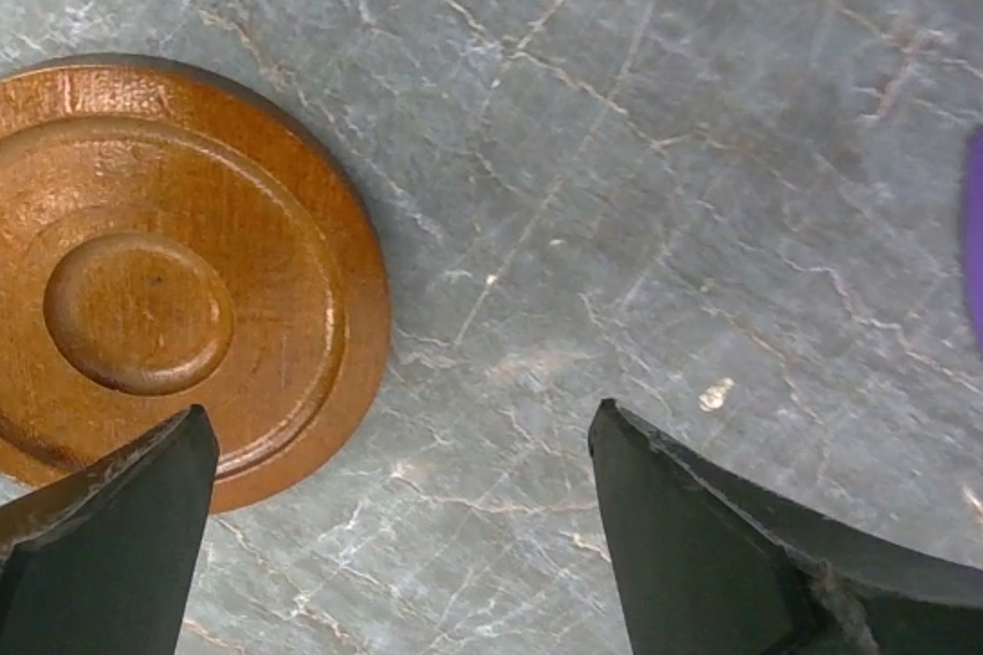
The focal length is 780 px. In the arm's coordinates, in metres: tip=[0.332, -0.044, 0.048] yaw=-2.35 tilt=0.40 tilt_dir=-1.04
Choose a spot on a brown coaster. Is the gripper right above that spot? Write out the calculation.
Brown coaster: pixel (123, 251)
Where the gripper would land: (386, 338)
Offset right in the picture: about -0.055 m
Offset up in the picture: about 0.023 m
Picture right, in the arm's axes = (cos(yaw), sin(yaw)) = (cos(-2.35), sin(-2.35)) = (-0.703, -0.711)
Picture up, in the arm's axes = (-sin(yaw), cos(yaw)) = (0.711, -0.703)
Move = offset right * picture right + offset up * picture up = -0.055 * (-0.703, -0.711) + 0.023 * (0.711, -0.703) = (0.055, 0.023) m
New position = tip + move = (0.332, -0.044) + (0.055, 0.023) = (0.387, -0.021) m
Length of the move = sqrt(0.055^2 + 0.023^2) = 0.060 m
Lined up (within 0.02 m)? 0.060 >= 0.02, so no
